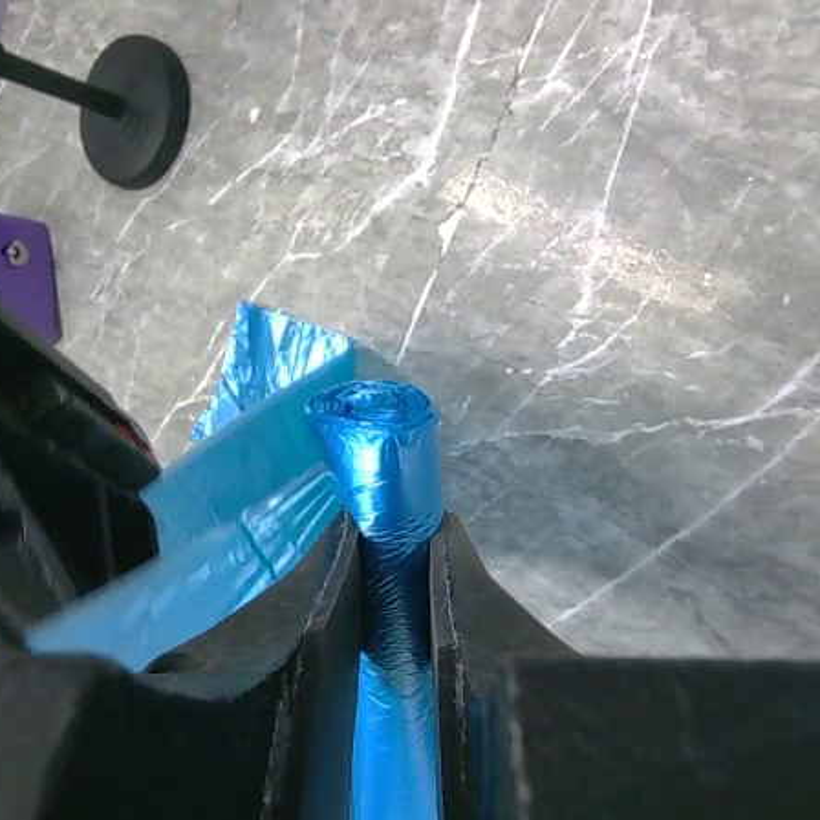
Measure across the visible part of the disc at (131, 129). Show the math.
Actual size ≈ 10.8 cm
Edges: (120, 187), (150, 38)
Size in the image = √((150 − 120)² + (187 − 38)²) = 152 px
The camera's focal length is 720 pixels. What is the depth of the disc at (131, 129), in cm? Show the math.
Distance from the camera = focal length × actual size / size in the image = 720 × 10.8 / 152 = 51.2 cm
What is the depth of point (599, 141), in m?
0.371
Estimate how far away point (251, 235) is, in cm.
49.4
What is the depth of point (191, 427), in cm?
53.6
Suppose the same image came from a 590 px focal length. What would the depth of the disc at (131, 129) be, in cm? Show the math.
Distance from the camera = focal length × actual size / size in the image = 590 × 10.8 / 152 = 41.9 cm
